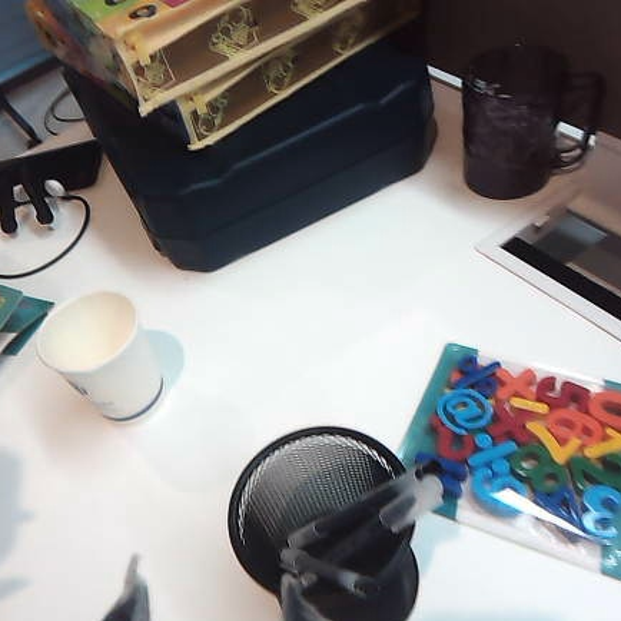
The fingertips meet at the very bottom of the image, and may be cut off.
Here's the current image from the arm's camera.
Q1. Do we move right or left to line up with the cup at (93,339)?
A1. left

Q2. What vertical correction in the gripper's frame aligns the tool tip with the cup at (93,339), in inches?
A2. 6.7 inches down

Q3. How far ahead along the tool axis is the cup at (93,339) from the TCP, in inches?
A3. roughly 13.7 inches

